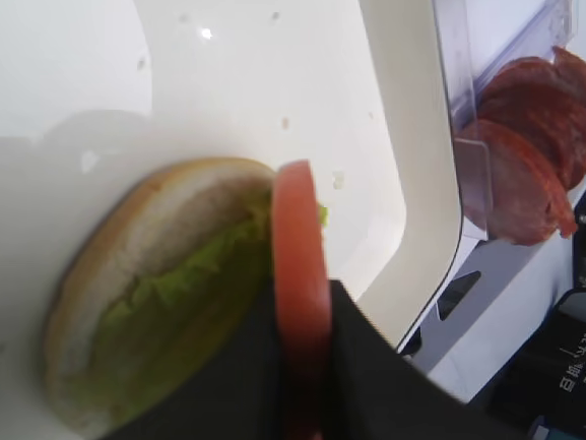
Work out how far the tray at pixel (401, 162) is from the camera's viewpoint. In mm, please. Leave out the unit.

218

Checking: how far is pixel (64, 323) from the tray at pixel (401, 162)? In mm, please. Leave out the unit.

151

How far from the camera would you say pixel (17, 293) is? In mm, please. Leave out the unit.

117

What is the depth value of pixel (64, 323)? In mm, please. Leave out the unit.

116

Determine the additional camera distance of pixel (390, 326) over pixel (318, 283). In mm, please. Leave out the unit.

128

Tell me how far into the scene pixel (561, 143) sits, measured from the camera. In mm, please. Leave out the unit.

214

What depth would a depth sensor at the camera report for pixel (235, 198)? In mm, please. Leave out the unit.

136

